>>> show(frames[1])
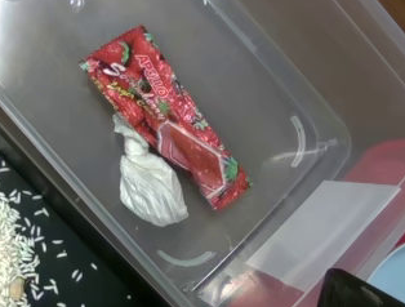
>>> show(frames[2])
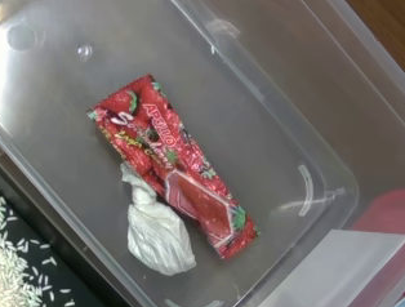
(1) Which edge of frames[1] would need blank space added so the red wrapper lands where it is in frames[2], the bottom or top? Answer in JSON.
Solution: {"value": "top"}
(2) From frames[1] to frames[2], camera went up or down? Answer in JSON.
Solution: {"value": "up"}
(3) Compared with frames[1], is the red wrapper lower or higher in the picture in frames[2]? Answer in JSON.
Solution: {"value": "lower"}
